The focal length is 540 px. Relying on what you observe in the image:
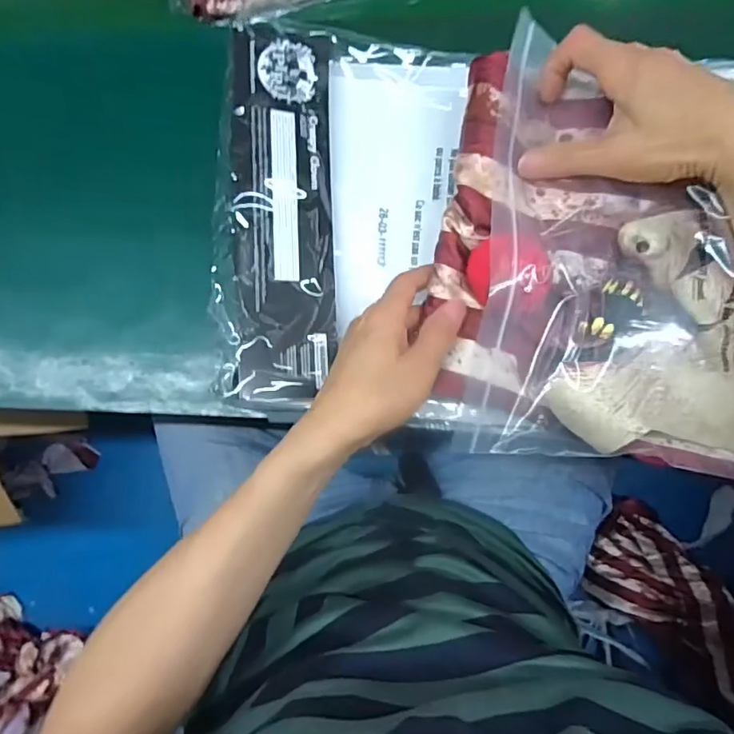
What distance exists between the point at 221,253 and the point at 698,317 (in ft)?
1.099

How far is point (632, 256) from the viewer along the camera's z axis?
1.236 feet

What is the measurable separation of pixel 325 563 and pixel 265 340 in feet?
0.641

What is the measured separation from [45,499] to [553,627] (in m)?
1.213

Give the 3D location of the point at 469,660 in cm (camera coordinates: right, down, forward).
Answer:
(6.2, 17.8, 32.7)

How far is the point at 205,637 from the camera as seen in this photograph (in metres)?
0.329

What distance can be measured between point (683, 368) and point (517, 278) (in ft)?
0.442

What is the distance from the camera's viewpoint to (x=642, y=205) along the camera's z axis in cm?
37.8

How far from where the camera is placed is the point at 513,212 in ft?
1.162

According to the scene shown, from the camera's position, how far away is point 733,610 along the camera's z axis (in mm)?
956

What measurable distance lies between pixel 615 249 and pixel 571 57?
5.11 inches

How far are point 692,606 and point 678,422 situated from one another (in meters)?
0.822

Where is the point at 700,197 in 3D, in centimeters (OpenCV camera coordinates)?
(21.9, -11.2, 35.4)

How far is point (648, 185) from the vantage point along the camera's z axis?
36.7 centimetres

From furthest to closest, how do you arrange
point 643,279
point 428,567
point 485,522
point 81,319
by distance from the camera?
1. point 485,522
2. point 81,319
3. point 428,567
4. point 643,279

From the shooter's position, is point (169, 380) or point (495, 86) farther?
point (169, 380)

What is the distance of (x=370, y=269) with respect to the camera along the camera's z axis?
0.433m

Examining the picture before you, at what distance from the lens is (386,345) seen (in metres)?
0.343

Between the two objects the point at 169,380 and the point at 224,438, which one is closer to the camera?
the point at 169,380

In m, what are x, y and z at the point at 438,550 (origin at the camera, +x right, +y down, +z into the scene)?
(0.057, 0.145, 0.427)

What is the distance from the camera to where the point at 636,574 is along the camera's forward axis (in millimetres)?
1036

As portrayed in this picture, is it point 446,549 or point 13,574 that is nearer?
point 446,549

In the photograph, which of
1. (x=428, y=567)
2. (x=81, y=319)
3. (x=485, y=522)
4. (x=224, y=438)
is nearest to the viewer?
(x=428, y=567)
